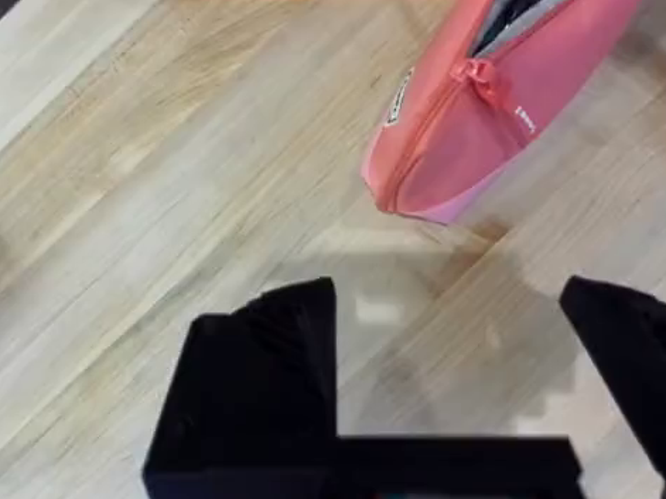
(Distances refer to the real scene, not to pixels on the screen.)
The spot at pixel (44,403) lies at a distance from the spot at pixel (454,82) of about 366 millimetres.
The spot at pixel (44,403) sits 386 millimetres from the camera.
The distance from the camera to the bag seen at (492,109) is 296 millimetres.
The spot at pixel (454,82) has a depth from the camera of 283 millimetres.
